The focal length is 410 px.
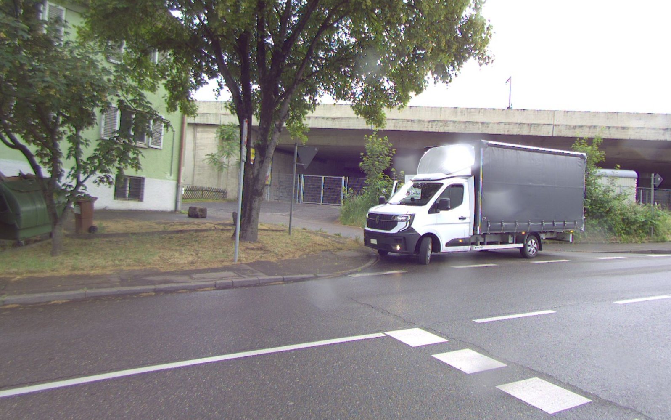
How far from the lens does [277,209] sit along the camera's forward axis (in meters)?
25.1

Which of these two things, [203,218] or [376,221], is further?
[203,218]

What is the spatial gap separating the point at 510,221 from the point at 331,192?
34.8 metres

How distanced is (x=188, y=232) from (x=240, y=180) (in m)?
2.00

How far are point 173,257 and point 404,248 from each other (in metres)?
5.47

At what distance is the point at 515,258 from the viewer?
38.4 feet

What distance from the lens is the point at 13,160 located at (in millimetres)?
13572

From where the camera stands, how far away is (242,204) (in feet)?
37.0

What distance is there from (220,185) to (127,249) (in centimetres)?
2306

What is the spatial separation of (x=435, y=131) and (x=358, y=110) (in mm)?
17529

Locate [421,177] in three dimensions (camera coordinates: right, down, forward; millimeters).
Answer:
(2413, -880, 11682)

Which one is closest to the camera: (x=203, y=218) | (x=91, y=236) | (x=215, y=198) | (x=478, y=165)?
(x=91, y=236)

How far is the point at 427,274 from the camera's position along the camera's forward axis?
1080 cm

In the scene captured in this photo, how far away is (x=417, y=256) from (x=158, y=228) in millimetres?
7036

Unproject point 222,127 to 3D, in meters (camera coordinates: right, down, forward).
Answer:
(-8.77, -6.16, 31.85)

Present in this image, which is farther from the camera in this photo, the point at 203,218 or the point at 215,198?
the point at 215,198

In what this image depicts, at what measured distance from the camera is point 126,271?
7841 millimetres

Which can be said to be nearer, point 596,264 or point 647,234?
point 596,264

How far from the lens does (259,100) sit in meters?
10.9

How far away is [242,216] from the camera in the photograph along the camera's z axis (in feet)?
36.3

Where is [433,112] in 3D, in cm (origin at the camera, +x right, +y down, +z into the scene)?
(702, -673, 2962)

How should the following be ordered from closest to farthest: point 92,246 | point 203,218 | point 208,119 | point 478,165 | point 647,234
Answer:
point 92,246
point 478,165
point 203,218
point 647,234
point 208,119

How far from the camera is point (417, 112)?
1171 inches
